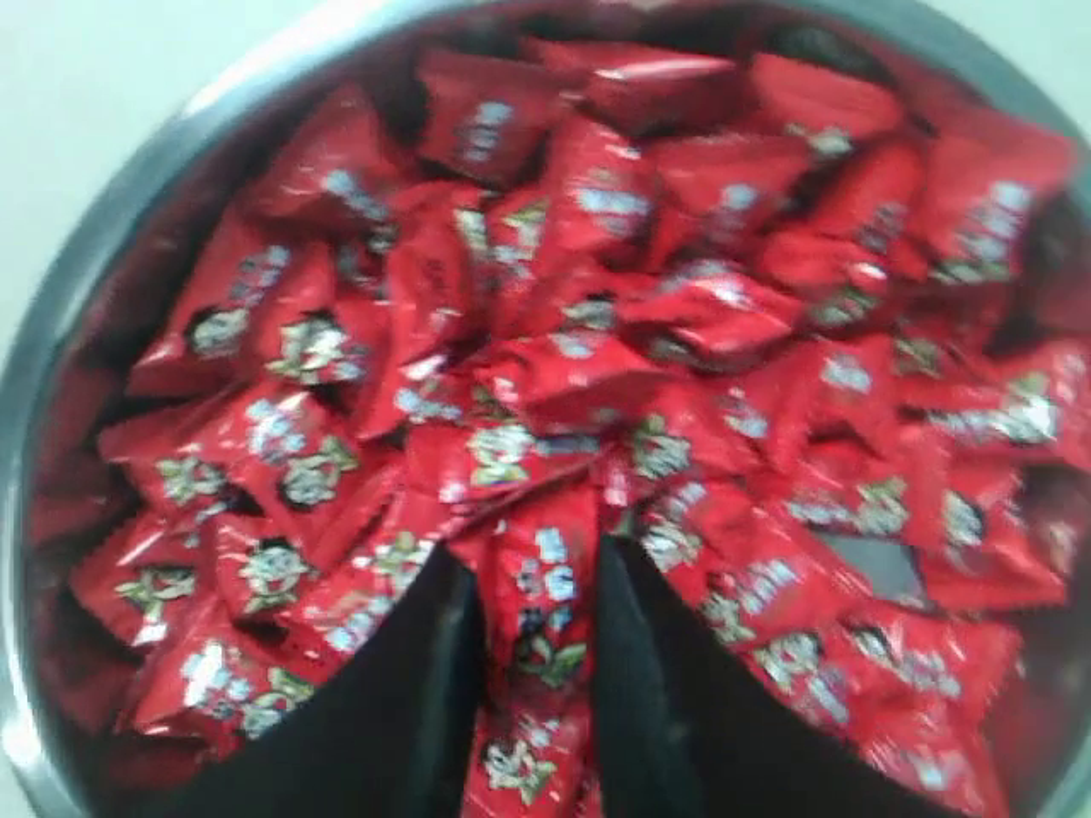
Is the right half of the image free of the part of the steel bowl near (108,290)?
yes
The steel bowl near (108,290) sits toward which compass direction, west or east, if this photo was taken with the camera level and looking north?
west
